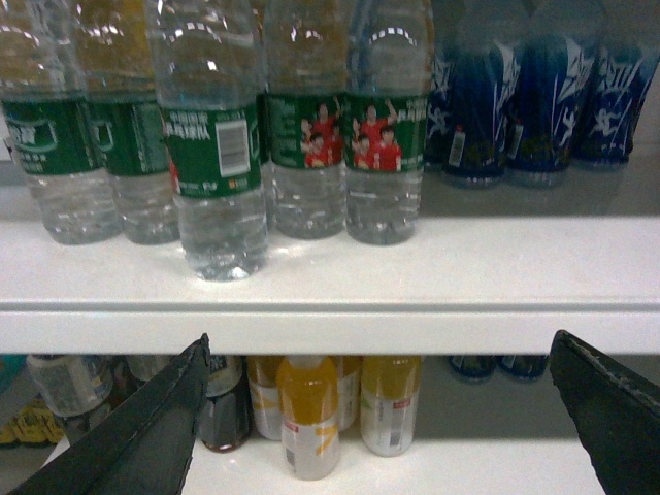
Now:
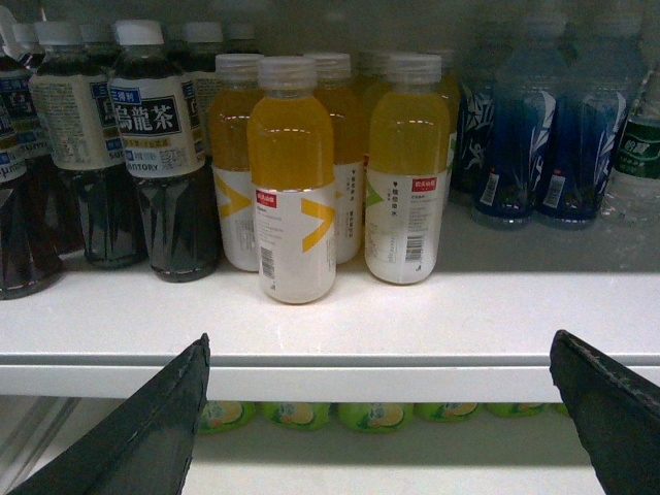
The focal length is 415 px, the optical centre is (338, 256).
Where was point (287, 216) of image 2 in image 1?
[307, 438]
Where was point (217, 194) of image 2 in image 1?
[252, 395]
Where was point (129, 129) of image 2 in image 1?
hidden
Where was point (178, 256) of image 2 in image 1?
[223, 439]
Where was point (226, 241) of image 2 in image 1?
[258, 423]
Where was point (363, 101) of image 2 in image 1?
hidden
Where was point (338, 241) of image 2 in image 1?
[343, 424]
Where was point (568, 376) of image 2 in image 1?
on the gripper
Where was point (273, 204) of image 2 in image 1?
[297, 431]
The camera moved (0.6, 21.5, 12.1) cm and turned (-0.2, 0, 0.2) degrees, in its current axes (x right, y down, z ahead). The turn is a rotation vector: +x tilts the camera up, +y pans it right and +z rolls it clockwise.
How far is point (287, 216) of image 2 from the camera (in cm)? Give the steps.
Same point in image 1: (307, 438)
Lens distortion: small
Corrected for the turn = (307, 438) rotated by (0.2, 0, -0.2) degrees = (308, 436)
Disparity in y = 436 - 216 = 220 px
Pixels from centre = 436 - 256 = 180 px
Depth = (focal length × move down - pixels from centre × move ahead) / disparity = (415 × 21.5 - 180 × 12.1) / 220 = (8922.5 - 2178) / 220 = 6744.5 / 220 = 30.7 cm
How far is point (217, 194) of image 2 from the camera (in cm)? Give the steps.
Same point in image 1: (252, 395)
Lens distortion: small
Corrected for the turn = (252, 395) rotated by (0.2, 0, -0.2) degrees = (253, 394)
Disparity in y = 394 - 194 = 200 px
Pixels from centre = 394 - 256 = 138 px
Depth = (focal length × move down - pixels from centre × move ahead) / disparity = (415 × 21.5 - 138 × 12.1) / 200 = (8922.5 - 1669.8) / 200 = 7252.7 / 200 = 36.3 cm
